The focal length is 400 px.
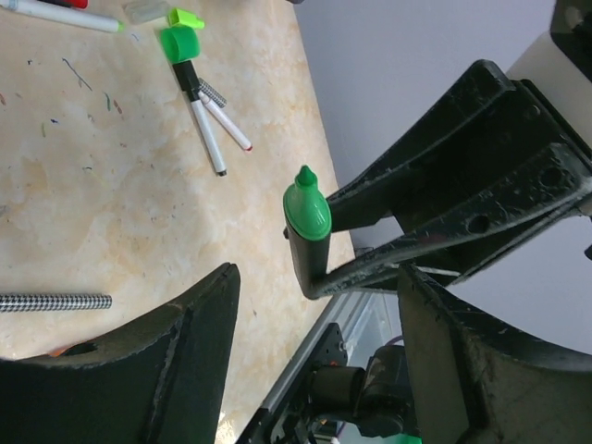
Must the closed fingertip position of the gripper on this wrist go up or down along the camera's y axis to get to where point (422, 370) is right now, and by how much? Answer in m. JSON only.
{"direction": "down", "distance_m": 0.022}

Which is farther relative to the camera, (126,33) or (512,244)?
(126,33)

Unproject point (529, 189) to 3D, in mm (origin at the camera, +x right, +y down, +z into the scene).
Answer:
(95, -13, 157)

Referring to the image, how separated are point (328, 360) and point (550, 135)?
0.427 m

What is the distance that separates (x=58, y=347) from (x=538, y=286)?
2.182ft

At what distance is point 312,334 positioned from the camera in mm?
516

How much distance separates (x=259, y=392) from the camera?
41.0cm

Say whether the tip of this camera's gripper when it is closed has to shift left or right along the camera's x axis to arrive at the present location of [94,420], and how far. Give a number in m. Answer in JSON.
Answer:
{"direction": "left", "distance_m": 0.037}

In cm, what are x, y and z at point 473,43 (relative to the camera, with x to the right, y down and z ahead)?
(25.1, -25.3, 54.8)

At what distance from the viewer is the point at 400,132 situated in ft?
2.090

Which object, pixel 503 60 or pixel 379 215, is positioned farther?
pixel 503 60

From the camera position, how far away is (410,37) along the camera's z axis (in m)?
0.581

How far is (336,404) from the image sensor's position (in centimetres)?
44.7

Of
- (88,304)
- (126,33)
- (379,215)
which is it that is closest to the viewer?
(379,215)

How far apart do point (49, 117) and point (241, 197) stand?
193 millimetres

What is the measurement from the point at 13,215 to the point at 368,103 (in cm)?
53.2

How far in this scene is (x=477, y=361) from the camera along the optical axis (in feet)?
0.236

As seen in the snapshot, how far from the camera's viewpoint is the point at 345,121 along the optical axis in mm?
670

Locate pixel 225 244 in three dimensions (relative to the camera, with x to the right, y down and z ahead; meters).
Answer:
(-0.067, 0.022, 0.387)

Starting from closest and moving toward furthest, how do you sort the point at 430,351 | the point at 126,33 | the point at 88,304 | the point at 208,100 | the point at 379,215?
the point at 430,351 → the point at 379,215 → the point at 88,304 → the point at 126,33 → the point at 208,100

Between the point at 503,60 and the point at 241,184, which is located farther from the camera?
the point at 503,60

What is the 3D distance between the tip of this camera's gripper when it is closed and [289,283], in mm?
339

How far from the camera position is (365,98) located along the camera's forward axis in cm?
64.3

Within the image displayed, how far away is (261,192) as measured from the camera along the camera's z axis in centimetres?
44.8

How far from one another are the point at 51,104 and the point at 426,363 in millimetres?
265

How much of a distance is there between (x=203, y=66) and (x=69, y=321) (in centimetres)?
25.1

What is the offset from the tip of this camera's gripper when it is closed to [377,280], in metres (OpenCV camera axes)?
(0.032, 0.009, 0.043)
